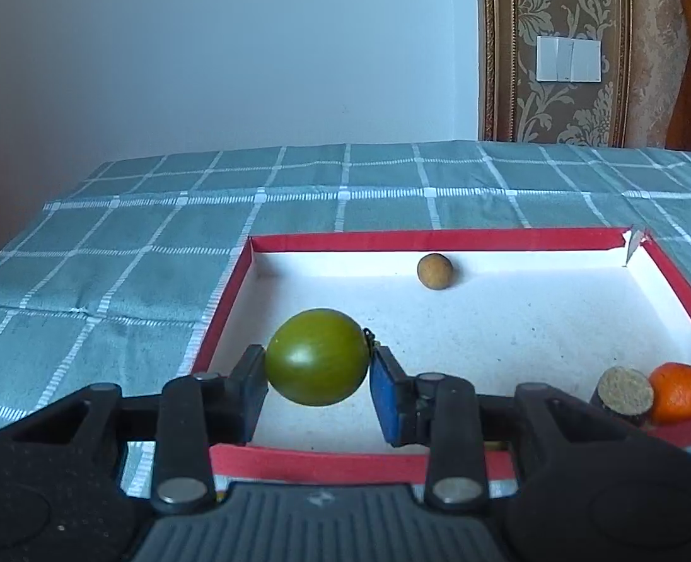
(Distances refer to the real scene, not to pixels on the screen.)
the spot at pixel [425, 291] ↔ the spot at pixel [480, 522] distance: 11.0 in
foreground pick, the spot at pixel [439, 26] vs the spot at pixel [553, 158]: The spot at pixel [553, 158]
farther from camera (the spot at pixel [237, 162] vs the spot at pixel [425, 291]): The spot at pixel [237, 162]
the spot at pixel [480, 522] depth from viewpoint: 2.2 in
